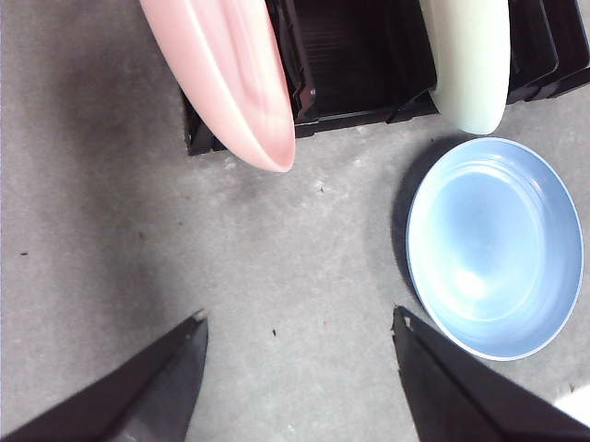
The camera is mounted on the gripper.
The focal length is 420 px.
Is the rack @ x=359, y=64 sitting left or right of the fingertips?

From what I can see, right.

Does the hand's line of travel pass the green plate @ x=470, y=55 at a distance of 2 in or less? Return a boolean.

False

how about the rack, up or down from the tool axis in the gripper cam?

Looks like up.

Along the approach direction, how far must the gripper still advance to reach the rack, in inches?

Close to 11.5 in.

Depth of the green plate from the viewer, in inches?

It's about 9.3 in away.

